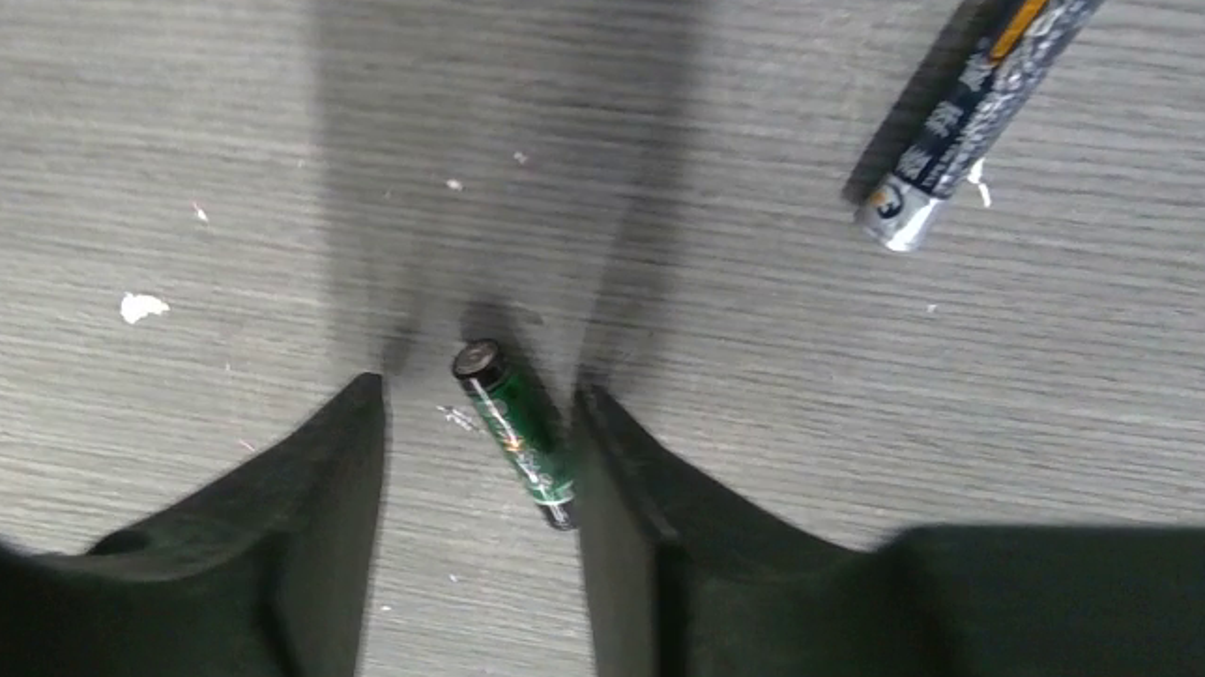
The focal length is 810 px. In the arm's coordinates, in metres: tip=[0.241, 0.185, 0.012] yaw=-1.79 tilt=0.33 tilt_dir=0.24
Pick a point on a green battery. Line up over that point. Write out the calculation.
Green battery: pixel (508, 399)
Where the gripper would land: (476, 395)
Error right in the image ≈ 0.007 m
Error up in the image ≈ 0.002 m
Image right, in the arm's axes = (cos(yaw), sin(yaw)) = (cos(-1.79), sin(-1.79)) = (-0.217, -0.976)
Image up, in the arm's axes = (-sin(yaw), cos(yaw)) = (0.976, -0.217)
Move = error right × image right + error up × image up = 0.007 × (-0.217, -0.976) + 0.002 × (0.976, -0.217) = (0.000, -0.007) m
Goal = tip + move = (0.241, 0.185) + (0.000, -0.007) = (0.241, 0.178) m
Distance to move = √(0.000² + (-0.007)²) = 0.007 m
Lined up to begin with (within 0.02 m)? 0.007 < 0.02, so yes
